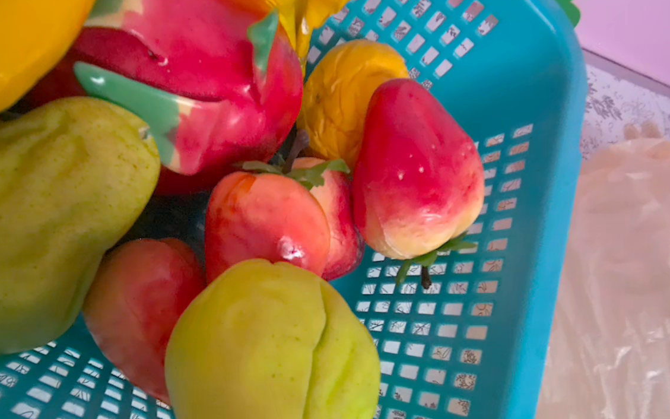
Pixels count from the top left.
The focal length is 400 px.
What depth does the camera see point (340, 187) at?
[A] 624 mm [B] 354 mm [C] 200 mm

C

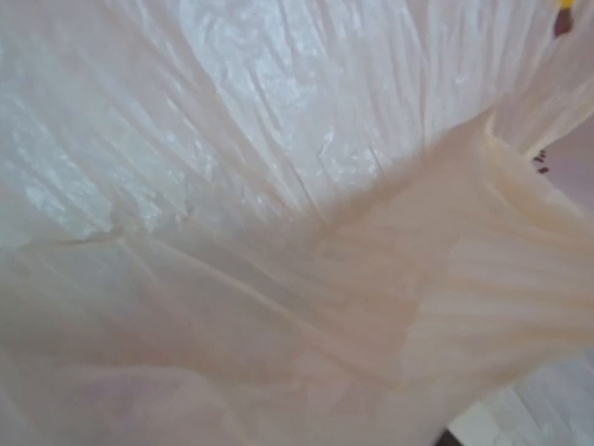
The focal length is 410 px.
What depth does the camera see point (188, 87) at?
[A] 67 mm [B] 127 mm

A

